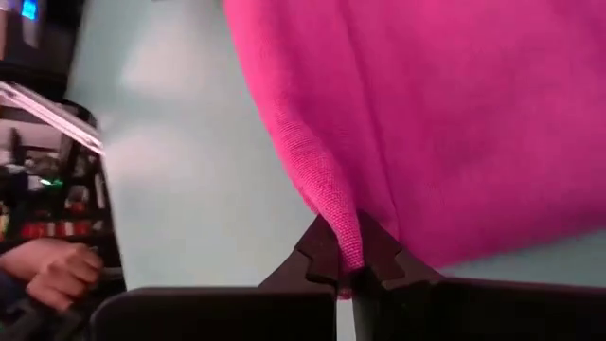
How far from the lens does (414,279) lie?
0.06 meters

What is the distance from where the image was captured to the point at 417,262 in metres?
0.07

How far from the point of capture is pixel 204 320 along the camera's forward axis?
34 mm

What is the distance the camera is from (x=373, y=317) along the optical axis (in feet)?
0.23

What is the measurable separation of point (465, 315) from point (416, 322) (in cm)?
1.4

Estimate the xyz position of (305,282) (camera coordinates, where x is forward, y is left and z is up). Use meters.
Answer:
(0.059, 0.000, -0.021)

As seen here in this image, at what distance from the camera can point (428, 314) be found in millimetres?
44

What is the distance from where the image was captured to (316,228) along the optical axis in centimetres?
8.9

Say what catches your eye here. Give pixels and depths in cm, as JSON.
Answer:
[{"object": "cloth", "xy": [346, 248], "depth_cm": 8.0}, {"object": "towel", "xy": [330, 205], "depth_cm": 9.3}]

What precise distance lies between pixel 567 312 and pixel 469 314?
10mm

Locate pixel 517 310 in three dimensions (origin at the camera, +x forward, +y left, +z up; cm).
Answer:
(3.4, -2.3, -1.5)

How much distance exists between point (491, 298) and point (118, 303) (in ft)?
0.14

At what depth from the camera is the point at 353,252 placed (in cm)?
8.1

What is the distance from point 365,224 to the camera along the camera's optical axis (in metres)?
0.09
